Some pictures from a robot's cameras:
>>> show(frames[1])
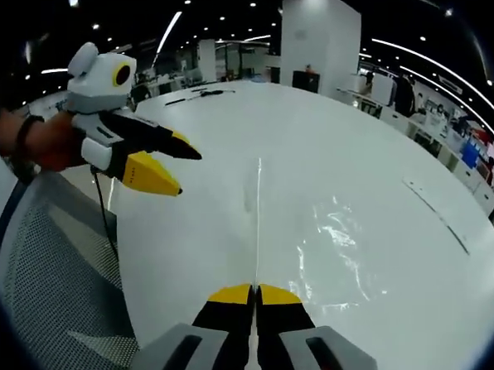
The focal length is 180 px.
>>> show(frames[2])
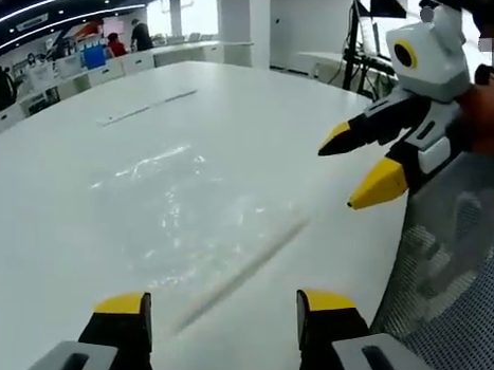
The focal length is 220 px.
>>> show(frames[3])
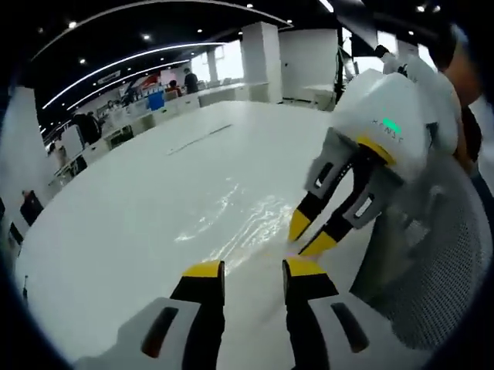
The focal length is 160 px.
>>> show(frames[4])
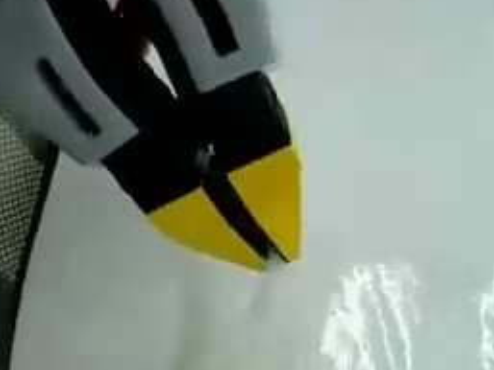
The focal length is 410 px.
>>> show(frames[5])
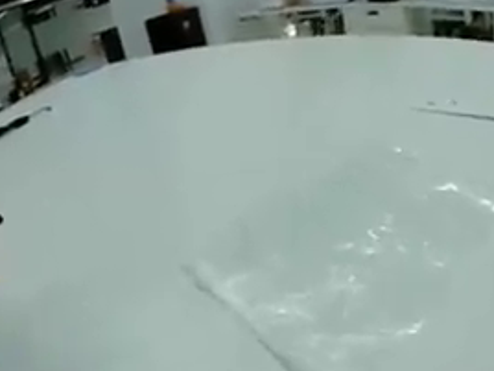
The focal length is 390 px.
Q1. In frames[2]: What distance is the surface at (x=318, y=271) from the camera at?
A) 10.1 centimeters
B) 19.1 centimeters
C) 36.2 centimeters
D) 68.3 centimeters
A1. B)

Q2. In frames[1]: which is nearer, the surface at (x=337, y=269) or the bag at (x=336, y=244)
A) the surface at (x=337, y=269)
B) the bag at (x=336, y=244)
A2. A)

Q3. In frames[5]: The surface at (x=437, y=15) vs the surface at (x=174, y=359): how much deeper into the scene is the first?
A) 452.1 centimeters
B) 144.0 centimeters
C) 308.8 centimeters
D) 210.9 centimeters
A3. C)

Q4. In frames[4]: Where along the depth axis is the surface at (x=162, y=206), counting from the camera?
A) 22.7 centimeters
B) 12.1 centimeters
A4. B)

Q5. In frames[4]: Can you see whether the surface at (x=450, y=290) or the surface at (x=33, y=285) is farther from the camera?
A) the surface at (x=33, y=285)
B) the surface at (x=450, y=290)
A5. B)

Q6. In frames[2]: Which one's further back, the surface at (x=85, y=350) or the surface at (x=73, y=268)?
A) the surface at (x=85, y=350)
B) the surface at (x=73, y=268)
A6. B)

